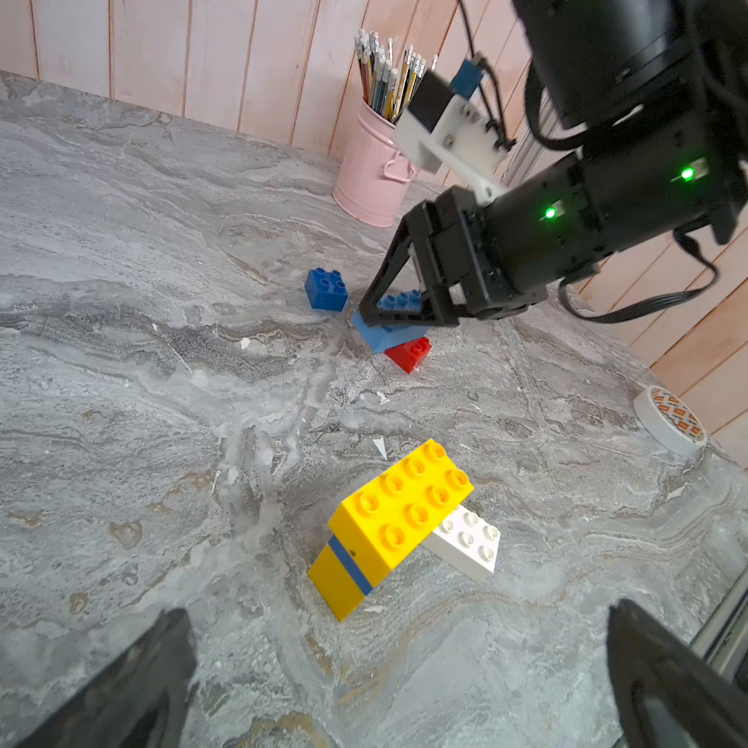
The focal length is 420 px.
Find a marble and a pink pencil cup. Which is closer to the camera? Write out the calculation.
Marble: at (98, 416), depth ≈ 24.3 cm
Pink pencil cup: at (376, 172), depth ≈ 50.0 cm
Comparison: 24.3 < 50.0
Closer: marble
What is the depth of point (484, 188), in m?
0.25
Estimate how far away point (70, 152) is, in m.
0.38
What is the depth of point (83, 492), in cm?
21.5
